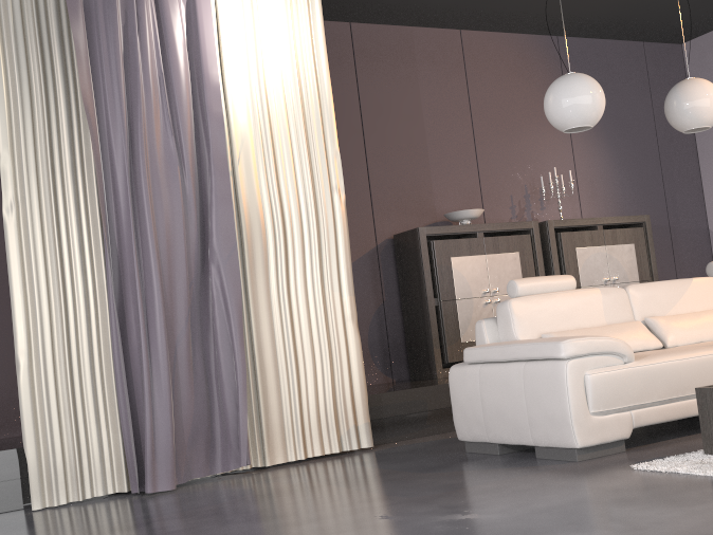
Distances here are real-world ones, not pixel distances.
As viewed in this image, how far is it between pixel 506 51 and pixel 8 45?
4263 millimetres

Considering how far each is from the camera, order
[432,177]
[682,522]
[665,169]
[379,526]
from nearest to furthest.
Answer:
1. [682,522]
2. [379,526]
3. [432,177]
4. [665,169]

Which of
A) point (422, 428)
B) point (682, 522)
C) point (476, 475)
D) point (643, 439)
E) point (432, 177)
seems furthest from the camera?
point (432, 177)

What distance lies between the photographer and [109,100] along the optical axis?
477cm

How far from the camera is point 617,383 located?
4.11 m

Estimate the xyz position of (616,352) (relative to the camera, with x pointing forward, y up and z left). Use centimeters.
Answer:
(414, -38, -115)

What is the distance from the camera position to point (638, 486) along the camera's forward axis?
331 cm

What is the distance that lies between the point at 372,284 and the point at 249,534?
369 centimetres

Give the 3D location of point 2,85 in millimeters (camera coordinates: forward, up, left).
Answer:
(4668, 906, 1758)

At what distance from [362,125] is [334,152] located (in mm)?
1533

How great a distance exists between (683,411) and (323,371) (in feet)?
6.45

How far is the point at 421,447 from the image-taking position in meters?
5.19

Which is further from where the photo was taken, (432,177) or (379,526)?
(432,177)

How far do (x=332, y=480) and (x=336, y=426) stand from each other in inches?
37.5

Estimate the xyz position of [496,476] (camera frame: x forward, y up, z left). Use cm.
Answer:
(391, -87, -59)

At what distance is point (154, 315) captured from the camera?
469cm

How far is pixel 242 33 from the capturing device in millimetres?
5334

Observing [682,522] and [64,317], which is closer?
[682,522]

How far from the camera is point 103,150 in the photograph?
477 centimetres

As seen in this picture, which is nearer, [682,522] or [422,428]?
[682,522]

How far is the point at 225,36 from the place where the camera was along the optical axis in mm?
5263

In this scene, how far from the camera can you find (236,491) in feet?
14.3

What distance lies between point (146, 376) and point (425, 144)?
337 centimetres
